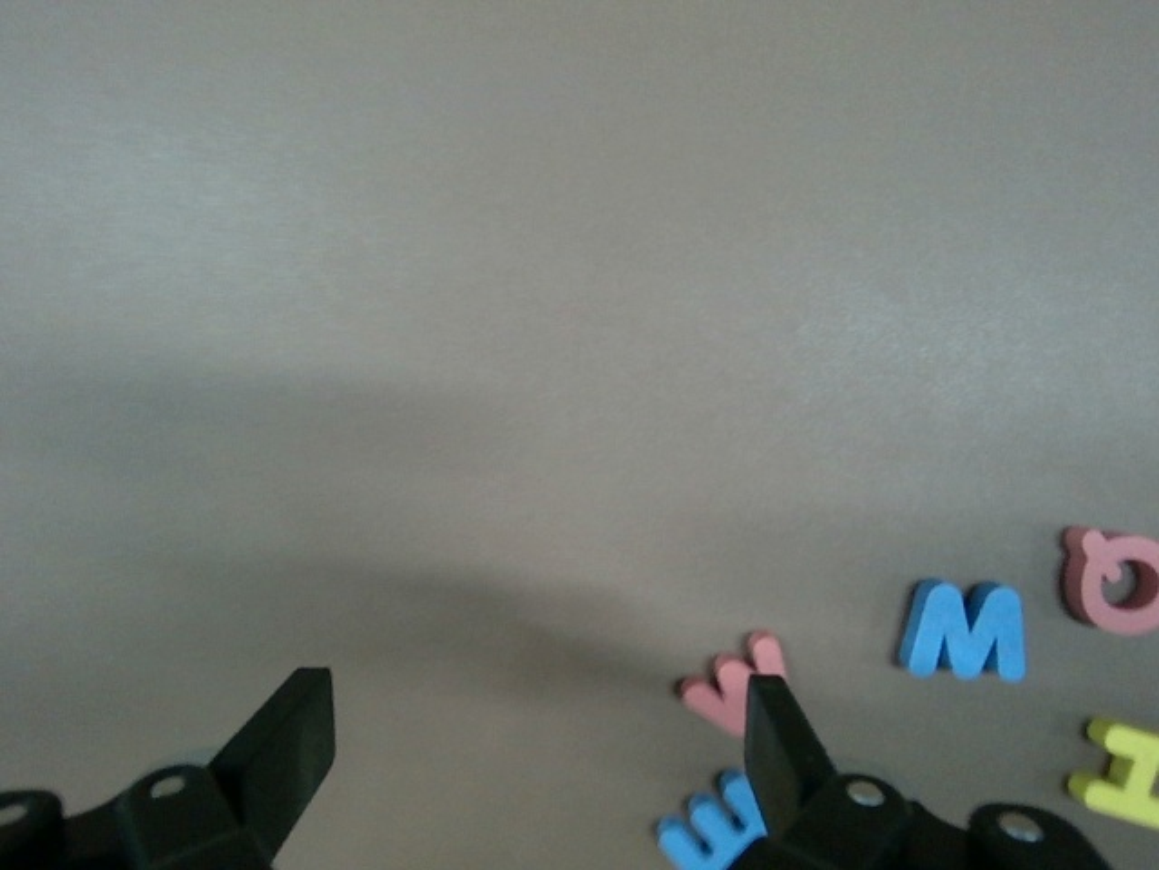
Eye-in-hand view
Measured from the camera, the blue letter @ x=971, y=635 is two hundred twenty-seven millimetres away.
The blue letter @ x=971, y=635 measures twenty-five millimetres across.
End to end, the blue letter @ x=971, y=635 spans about thirty-seven millimetres.
